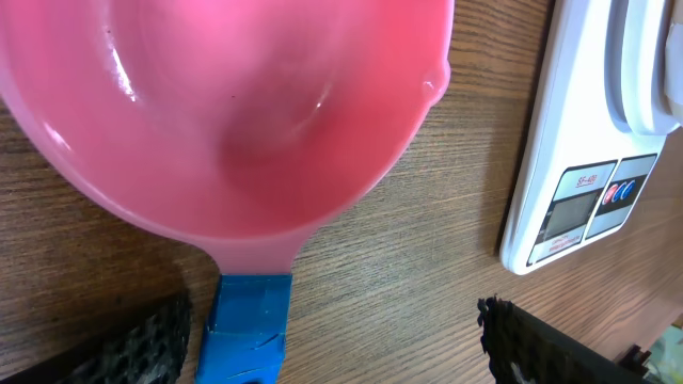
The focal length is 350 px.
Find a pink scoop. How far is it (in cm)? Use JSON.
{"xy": [224, 113], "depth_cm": 8.6}
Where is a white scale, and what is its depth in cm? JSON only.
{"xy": [605, 117], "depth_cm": 16.8}
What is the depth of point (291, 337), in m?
0.124
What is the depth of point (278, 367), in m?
0.100
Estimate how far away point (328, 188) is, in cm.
8.2
